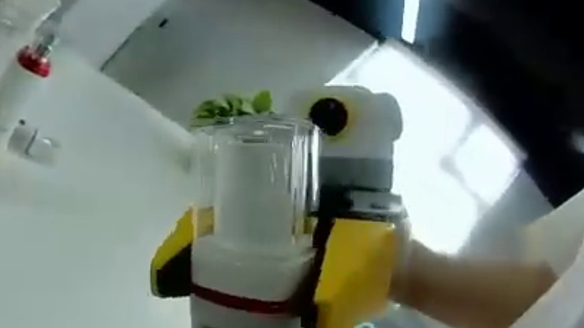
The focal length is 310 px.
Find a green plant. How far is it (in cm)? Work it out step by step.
Pixel: (231, 104)
Edges: (194, 112), (271, 99)
Apparent span = √((271 − 194)² + (112 − 99)²) = 78 px
Real span ≈ 28.7 cm
Depth = focal length × real span / apparent span = 310 × 28.7 / 78 = 114.1 cm
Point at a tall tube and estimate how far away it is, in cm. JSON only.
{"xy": [257, 162], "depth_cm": 7.3}
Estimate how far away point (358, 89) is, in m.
0.17
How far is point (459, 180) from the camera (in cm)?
205.4
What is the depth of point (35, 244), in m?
0.24
